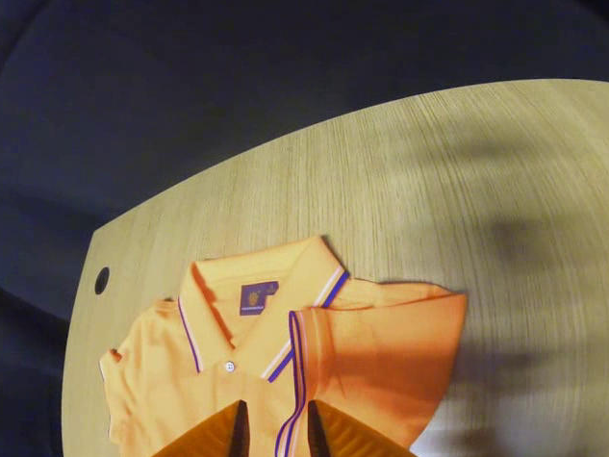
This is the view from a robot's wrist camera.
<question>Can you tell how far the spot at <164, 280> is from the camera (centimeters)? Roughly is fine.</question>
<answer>32 centimeters</answer>
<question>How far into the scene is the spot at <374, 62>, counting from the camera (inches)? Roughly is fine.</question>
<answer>8 inches</answer>
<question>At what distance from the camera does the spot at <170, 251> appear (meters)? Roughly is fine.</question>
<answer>0.33 meters</answer>
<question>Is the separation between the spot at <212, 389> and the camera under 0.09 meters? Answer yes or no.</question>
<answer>no</answer>
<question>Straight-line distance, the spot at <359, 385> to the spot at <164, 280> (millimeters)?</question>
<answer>254 millimeters</answer>
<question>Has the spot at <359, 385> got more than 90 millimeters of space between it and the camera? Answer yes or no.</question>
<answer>yes</answer>
